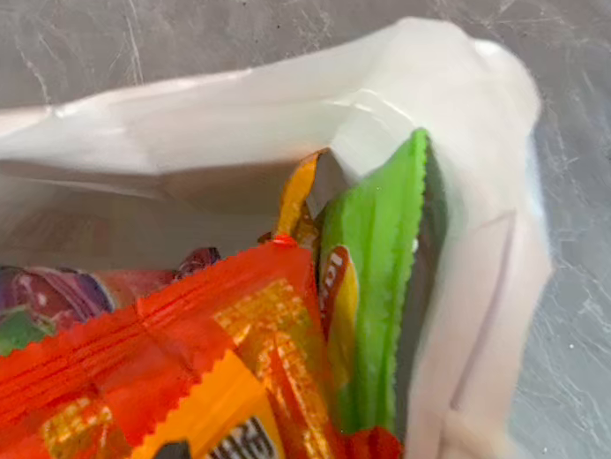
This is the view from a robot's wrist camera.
| pixel 460,42 camera range | 11.6cm |
| camera range to pixel 583,189 | 35.2cm |
| depth to pixel 55,20 | 40.1cm |
| more distant of pixel 461,446 / pixel 380,230 | pixel 380,230 |
| pixel 109,364 depth from viewpoint | 12.9cm |
| spatial distance pixel 460,42 to pixel 122,377 | 9.3cm |
| range to pixel 122,377 | 12.6cm |
